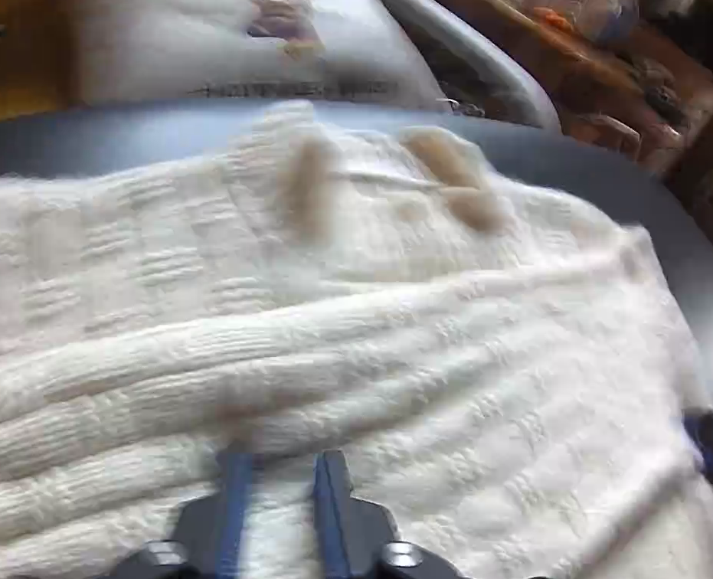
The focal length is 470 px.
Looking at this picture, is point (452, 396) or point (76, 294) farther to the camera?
point (452, 396)

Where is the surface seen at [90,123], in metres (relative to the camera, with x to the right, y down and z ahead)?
(-0.132, -0.089, 0.203)

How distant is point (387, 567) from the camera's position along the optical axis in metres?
0.070

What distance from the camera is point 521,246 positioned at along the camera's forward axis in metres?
0.213

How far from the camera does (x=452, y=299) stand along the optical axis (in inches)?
6.65

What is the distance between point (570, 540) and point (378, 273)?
0.115m

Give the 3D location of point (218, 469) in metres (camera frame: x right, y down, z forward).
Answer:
(-0.032, 0.042, 0.101)

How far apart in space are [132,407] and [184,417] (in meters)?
0.013

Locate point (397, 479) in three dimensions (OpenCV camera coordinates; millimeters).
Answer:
(12, 51, 120)

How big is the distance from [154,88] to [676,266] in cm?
56.6

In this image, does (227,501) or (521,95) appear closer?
(227,501)

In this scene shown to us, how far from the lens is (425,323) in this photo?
0.510 feet

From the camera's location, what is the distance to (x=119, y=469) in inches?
3.57

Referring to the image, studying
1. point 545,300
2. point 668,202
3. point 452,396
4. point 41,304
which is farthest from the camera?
point 668,202

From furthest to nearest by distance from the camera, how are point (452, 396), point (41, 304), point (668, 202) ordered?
point (668, 202) → point (452, 396) → point (41, 304)

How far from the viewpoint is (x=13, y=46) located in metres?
0.457

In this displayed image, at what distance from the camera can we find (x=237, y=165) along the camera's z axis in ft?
0.544

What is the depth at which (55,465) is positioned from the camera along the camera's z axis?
8.5 cm

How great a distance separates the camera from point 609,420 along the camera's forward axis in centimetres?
17.4

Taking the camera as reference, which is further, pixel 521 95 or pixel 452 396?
pixel 521 95

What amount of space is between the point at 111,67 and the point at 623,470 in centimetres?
53.4

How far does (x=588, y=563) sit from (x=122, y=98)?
0.519 m

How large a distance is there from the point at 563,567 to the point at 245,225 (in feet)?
0.512
